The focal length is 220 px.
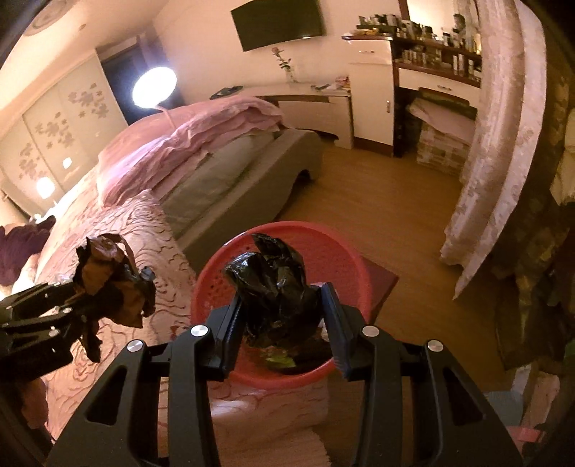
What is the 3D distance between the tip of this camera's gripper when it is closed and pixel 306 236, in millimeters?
168

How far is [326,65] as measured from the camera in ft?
4.499

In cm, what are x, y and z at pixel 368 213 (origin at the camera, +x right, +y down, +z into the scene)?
(39.4, -10.7, 99.6)

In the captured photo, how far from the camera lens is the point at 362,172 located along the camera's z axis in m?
1.211

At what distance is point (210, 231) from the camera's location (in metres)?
0.806

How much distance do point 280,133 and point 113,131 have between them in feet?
10.480

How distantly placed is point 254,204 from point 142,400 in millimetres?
922

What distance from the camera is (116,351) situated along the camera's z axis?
0.531 ft

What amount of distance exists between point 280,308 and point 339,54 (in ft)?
6.123

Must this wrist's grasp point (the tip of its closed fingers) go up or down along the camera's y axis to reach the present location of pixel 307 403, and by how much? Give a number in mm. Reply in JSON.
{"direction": "down", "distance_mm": 158}

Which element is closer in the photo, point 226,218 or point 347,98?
point 226,218

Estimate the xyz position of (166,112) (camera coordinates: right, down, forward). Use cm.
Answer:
(-57.0, -59.5, 82.4)

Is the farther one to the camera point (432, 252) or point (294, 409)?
point (432, 252)

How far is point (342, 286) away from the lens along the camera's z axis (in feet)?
0.880

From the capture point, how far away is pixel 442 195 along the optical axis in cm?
95.5

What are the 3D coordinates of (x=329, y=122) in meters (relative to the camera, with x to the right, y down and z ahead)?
(0.303, -0.786, 1.359)

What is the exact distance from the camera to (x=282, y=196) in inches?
41.95

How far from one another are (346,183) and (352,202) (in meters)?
0.161

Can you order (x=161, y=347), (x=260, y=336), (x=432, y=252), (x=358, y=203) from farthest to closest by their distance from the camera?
(x=358, y=203) > (x=432, y=252) > (x=260, y=336) > (x=161, y=347)

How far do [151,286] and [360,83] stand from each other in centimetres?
137.5

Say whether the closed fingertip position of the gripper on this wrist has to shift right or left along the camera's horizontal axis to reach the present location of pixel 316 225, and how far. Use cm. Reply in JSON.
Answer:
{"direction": "right", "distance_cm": 3.9}

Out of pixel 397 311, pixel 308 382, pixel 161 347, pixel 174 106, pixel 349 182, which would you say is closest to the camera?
pixel 161 347

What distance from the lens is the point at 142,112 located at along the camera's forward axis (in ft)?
8.542

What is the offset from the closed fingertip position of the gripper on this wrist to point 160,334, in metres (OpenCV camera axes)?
(-0.121, 0.058, 0.045)

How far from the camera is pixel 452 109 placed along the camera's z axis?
0.848 meters

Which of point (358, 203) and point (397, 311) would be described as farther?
point (358, 203)

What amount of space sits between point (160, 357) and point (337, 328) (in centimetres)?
7.0
